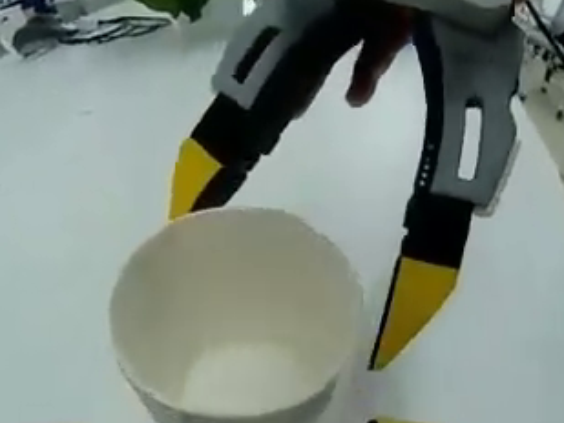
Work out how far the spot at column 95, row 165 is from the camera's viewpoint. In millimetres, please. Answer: ~368 millimetres
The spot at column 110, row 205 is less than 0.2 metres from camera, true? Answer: no
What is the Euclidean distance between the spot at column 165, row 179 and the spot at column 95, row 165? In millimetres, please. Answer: ~89 millimetres
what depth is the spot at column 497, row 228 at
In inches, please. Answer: ~12.3 inches
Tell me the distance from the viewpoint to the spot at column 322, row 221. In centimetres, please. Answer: ~30.9 centimetres
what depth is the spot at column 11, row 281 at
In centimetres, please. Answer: ~24.8 centimetres
